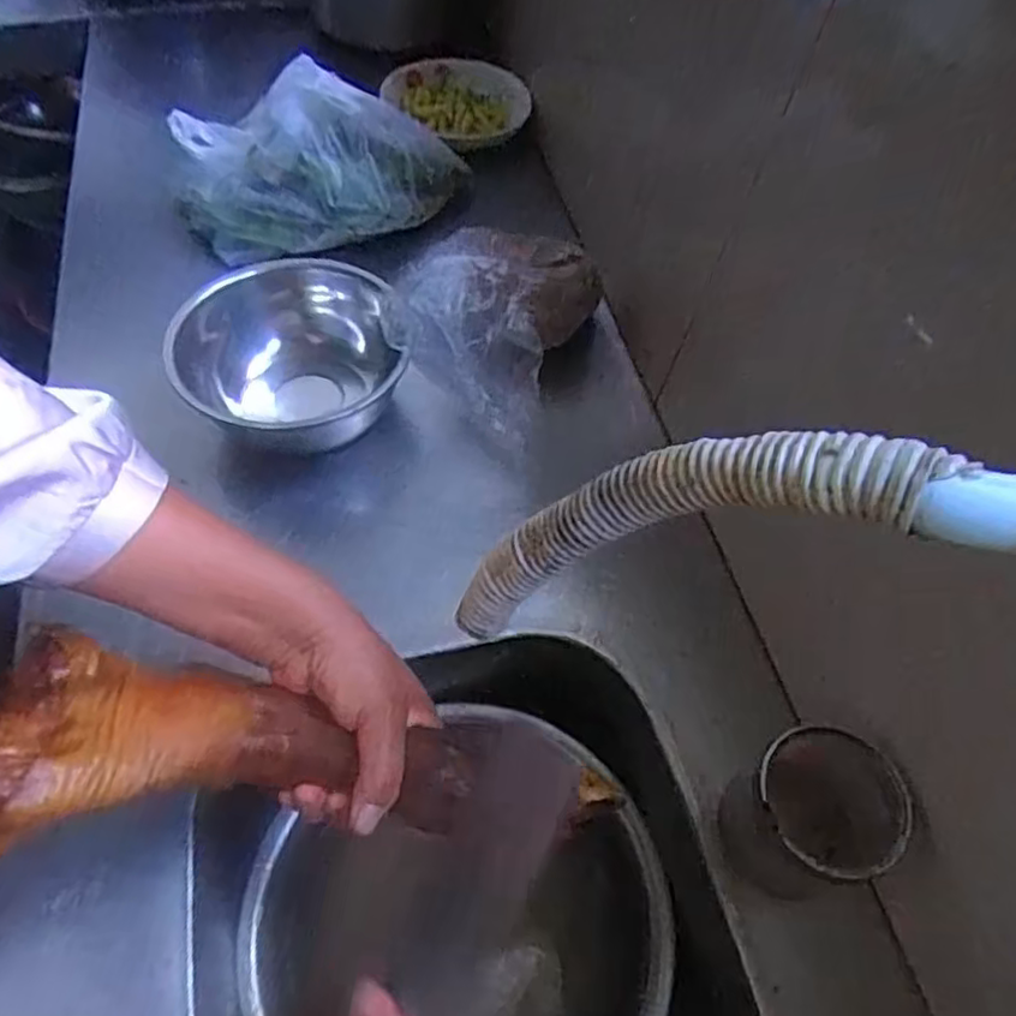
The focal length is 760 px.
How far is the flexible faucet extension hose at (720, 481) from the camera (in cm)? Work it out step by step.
Edges: (478, 567), (1015, 477)
Physical size ≈ 18.4 cm
Apparent size = √((1015 - 478)² + (567 - 477)²) = 544 px
Distance = focal length · physical size / apparent size = 760 · 18.4 / 544 = 25.7 cm
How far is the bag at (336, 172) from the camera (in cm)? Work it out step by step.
Edges: (188, 226), (457, 155)
Physical size ≈ 26.7 cm
Apparent size = √((457 - 188)² + (226 - 155)²) = 278 px
Distance = focal length · physical size / apparent size = 760 · 26.7 / 278 = 73.0 cm
